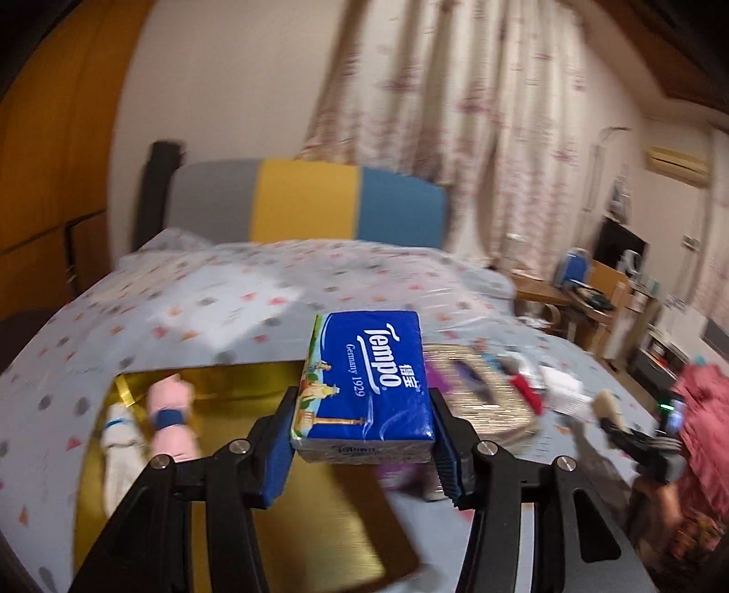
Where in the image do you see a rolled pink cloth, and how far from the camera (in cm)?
(173, 419), 23.0 cm

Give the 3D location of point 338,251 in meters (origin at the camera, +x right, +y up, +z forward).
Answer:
(-0.080, 0.228, 0.927)

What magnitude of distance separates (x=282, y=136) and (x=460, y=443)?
132.0cm

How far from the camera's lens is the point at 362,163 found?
43.13 inches

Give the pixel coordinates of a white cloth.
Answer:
(121, 437)

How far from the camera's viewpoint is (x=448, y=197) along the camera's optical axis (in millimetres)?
1142

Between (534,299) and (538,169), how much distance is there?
753mm

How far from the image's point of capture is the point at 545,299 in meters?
1.046

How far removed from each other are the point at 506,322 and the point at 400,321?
27.76 inches

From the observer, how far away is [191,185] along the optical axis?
33.11 inches

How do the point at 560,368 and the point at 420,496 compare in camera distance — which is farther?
the point at 560,368

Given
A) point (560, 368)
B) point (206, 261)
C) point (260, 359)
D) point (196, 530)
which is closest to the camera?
point (196, 530)

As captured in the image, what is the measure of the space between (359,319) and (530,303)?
1.243 metres

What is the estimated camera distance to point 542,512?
0.052 m

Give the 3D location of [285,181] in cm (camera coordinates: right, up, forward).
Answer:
(-28.1, 50.2, 91.6)

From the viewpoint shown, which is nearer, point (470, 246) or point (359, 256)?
point (359, 256)

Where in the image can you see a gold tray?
(255, 524)

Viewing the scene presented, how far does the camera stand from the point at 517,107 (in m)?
0.962

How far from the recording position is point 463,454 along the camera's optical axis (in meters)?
0.071

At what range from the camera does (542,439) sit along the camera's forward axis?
342 mm

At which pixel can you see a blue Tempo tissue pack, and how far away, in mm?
(369,378), 101 mm
